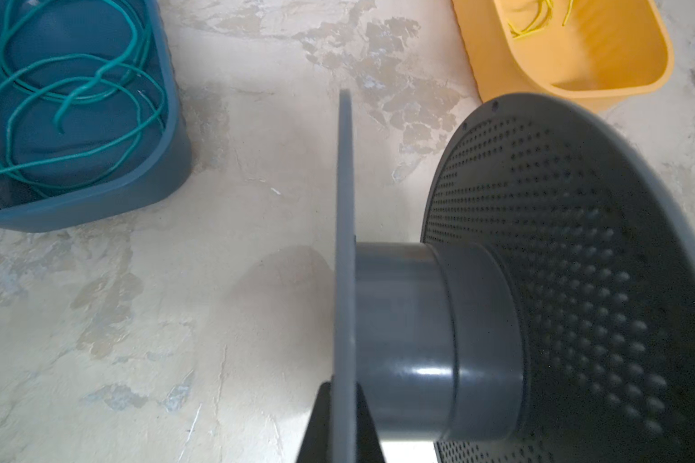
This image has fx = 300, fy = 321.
**Question:** Which half of the photo should I crop off to remove the yellow bin at (595,60), right or left?
**Answer:** Right.

**Question:** Would the blue bin at (157,166) be on the left or right hand side of a person facing the camera head-on?
**Answer:** Right.

